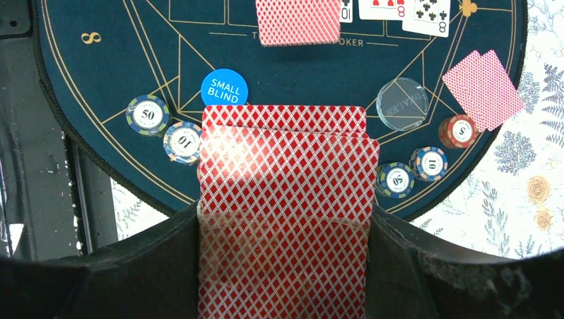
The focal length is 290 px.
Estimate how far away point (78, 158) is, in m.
0.301
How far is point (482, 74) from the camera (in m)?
0.364
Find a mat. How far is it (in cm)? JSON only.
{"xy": [100, 73], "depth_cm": 28.9}
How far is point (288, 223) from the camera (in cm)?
10.5
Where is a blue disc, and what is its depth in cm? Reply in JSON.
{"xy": [224, 88], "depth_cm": 31.0}
